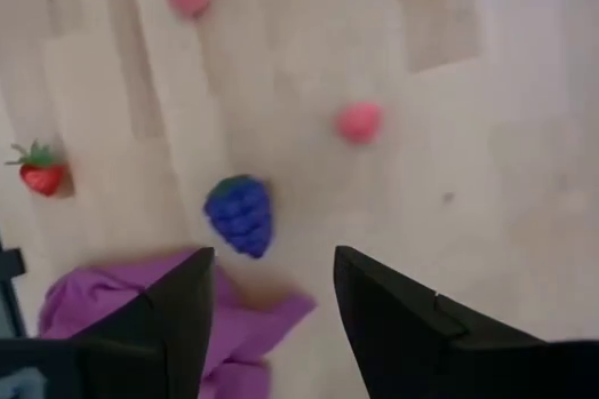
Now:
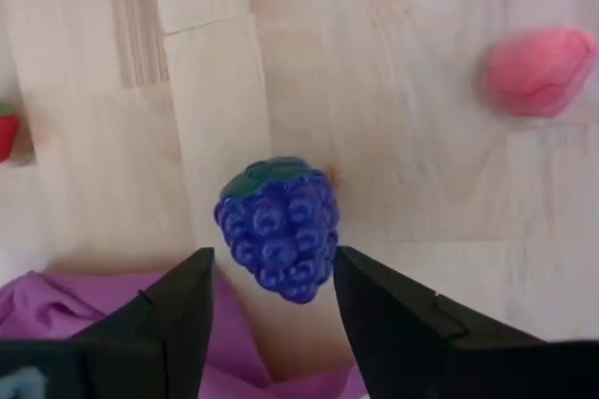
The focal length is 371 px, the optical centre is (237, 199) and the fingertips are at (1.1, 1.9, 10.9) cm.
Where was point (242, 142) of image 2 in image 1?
[214, 168]
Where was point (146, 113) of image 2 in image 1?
[152, 155]
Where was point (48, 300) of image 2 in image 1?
[94, 282]
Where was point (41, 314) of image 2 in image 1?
[90, 293]
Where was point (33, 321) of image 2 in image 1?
[85, 298]
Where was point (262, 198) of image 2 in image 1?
[229, 197]
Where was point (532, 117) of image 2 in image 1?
[362, 144]
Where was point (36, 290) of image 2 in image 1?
[84, 278]
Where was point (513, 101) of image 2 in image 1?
[353, 136]
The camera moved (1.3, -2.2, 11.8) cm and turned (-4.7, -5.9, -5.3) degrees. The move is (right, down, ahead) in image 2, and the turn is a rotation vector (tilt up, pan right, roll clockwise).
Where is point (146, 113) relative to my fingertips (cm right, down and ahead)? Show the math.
In image 1: (152, 155)
Lens distortion: small
Corrected for the turn = (152, 155) rotated by (4.7, 5.9, 5.3) degrees = (196, 119)
Parallax in x = 196 − 146 = 50 px
Pixels from centre = 196 − 237 = -41 px
Depth = (focal length × move right − pixels from centre × move ahead) ÷ parallax = (371 × 1.3 − (-41) × 11.8) ÷ 50 = (482.3 − (-483.8)) ÷ 50 = 966.1 ÷ 50 = 19.3 cm
Right of the camera = (x − centre x) × depth ÷ focal length = (146 − 237) × 19.3 ÷ 371 = -4.7 cm
Down from the camera = (y − centre y) × depth ÷ focal length = (113 − 199) × 19.3 ÷ 371 = -4.5 cm
Offset = (right, down, depth) − fingertips = (-4.7, -4.5, 19.3) − (1.1, 1.9, 10.9) = (-5.8, -6.4, 8.4) cm
Would closing now pinch that exact spot? no
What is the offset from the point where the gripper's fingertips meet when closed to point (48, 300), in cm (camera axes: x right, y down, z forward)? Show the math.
In image 1: (94, 282)
Lens distortion: small
Corrected for the turn = (94, 282) rotated by (4.7, 5.9, 5.3) degrees = (133, 237)
Parallax in x = 133 − 48 = 85 px
Pixels from centre = 133 − 237 = -104 px
Depth = (focal length × move right − pixels from centre × move ahead) ÷ parallax = (371 × 1.3 − (-104) × 11.8) ÷ 85 = (482.3 − (-1227.2)) ÷ 85 = 1709.5 ÷ 85 = 20.1 cm
Right of the camera = (x − centre x) × depth ÷ focal length = (48 − 237) × 20.1 ÷ 371 = -10.2 cm
Down from the camera = (y − centre y) × depth ÷ focal length = (300 − 199) × 20.1 ÷ 371 = 5.5 cm
Offset = (right, down, depth) − fingertips = (-10.2, 5.5, 20.1) − (1.1, 1.9, 10.9) = (-11.3, 3.6, 9.2) cm
Would closing now pinch that exact spot? no
